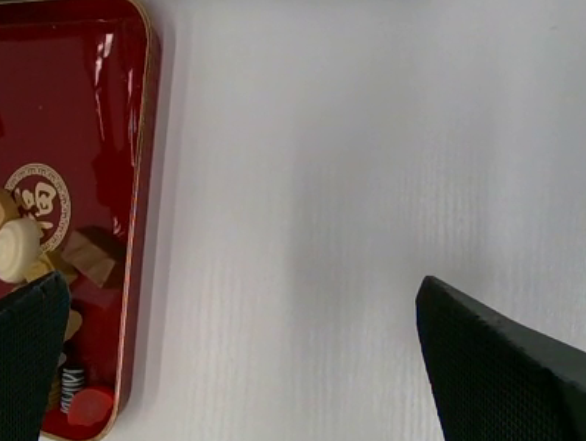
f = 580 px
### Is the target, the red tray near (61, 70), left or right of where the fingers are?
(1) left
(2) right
(1)

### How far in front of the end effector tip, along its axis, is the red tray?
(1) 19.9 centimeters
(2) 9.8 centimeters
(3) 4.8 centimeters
(1)

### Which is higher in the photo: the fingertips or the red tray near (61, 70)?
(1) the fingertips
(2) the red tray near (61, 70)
(2)

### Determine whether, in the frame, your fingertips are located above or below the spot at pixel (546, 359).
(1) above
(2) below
(1)

